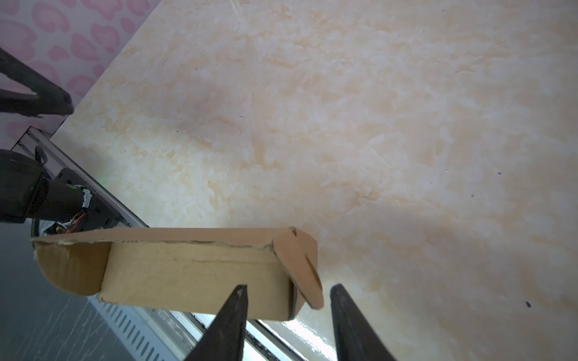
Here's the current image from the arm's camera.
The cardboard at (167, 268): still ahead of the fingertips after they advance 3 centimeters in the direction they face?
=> Yep
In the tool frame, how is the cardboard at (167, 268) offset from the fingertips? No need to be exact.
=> 9 centimeters left; 3 centimeters down; 4 centimeters forward
